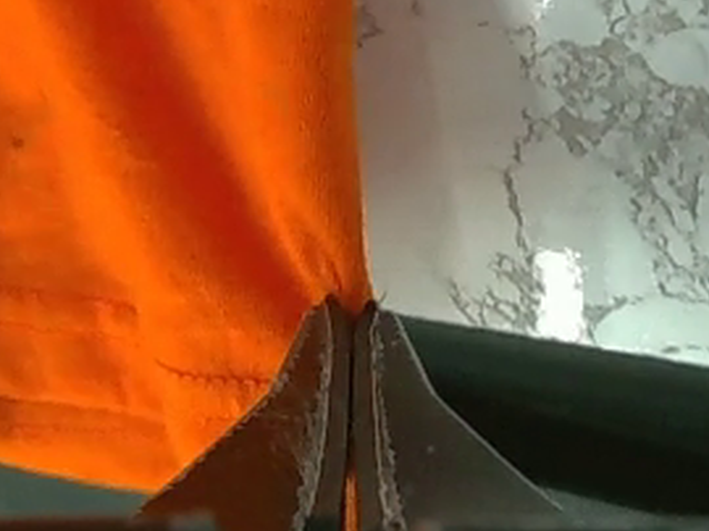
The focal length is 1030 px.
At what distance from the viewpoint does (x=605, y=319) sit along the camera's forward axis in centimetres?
17.7

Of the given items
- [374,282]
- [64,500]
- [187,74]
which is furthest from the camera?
[64,500]

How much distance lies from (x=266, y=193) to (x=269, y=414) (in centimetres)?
7.2

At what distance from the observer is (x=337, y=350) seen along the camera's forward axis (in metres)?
0.125

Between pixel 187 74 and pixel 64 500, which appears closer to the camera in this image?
pixel 187 74

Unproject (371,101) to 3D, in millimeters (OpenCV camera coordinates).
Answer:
(3, -28, 172)

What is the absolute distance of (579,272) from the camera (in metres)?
0.173

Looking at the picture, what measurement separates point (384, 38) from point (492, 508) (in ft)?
0.327

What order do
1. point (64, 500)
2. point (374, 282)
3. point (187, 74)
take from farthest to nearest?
point (64, 500)
point (374, 282)
point (187, 74)

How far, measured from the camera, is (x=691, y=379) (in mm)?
178

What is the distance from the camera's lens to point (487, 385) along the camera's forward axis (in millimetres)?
203

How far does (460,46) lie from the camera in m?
0.157

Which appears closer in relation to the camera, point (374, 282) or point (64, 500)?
point (374, 282)

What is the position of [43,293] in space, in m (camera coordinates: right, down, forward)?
(-0.059, 0.005, 0.197)

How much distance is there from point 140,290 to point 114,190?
0.060ft

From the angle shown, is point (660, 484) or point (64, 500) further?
point (64, 500)

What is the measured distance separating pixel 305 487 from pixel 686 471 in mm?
128

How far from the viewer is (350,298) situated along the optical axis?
0.157 m

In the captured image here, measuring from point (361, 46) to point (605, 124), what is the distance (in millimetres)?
41

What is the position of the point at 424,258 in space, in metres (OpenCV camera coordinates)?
(0.013, -0.001, 0.188)

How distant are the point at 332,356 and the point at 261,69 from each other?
0.055m

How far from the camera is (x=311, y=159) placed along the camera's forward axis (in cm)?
16.0

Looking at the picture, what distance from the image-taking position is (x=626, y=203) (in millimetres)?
161
